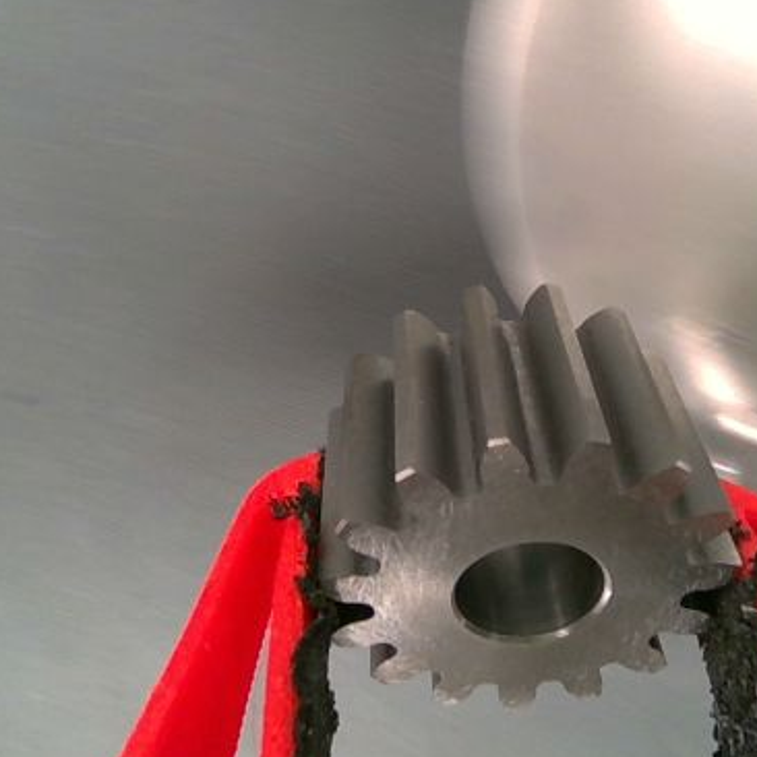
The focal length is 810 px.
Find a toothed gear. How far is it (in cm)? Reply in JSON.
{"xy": [528, 513], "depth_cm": 7.1}
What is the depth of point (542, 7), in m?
0.11
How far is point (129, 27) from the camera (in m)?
0.11
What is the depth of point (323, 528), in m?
0.08
